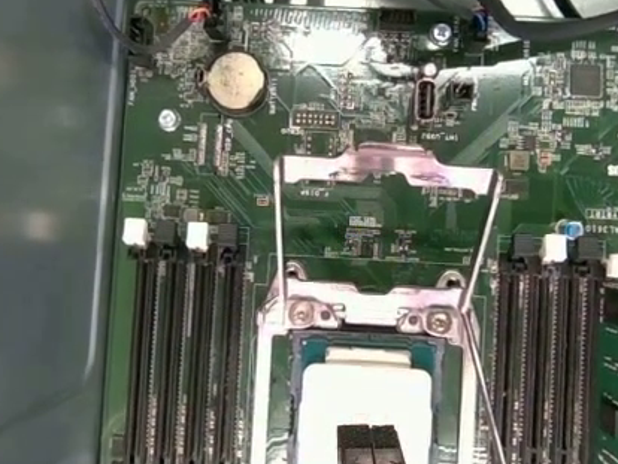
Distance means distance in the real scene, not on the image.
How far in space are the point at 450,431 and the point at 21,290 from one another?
14.1cm

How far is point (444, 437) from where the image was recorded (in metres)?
0.202

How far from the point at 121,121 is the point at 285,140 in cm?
5.9

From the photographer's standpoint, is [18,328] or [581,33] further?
[581,33]

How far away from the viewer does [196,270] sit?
0.670 feet

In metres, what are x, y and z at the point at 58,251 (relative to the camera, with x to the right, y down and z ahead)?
(-0.073, 0.006, 0.177)

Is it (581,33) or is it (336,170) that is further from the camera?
(581,33)

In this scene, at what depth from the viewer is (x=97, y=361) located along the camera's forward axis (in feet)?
0.679

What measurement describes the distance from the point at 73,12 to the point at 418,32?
0.113 meters

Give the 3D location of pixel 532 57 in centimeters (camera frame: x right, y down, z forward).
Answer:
(7.9, -6.2, 20.3)

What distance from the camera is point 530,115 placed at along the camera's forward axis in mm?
203

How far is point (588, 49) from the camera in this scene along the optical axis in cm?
20.2

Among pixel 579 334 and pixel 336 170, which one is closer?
pixel 336 170

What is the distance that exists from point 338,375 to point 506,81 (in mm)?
117

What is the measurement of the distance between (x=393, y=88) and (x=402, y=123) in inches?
0.50

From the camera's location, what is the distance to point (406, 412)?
19.4cm

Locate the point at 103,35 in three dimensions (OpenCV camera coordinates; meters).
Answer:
(-0.068, -0.065, 0.196)

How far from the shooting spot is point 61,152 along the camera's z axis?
0.569 feet

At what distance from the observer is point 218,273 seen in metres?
0.206

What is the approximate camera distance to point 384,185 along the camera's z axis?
0.674ft

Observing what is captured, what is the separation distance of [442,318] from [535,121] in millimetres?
76
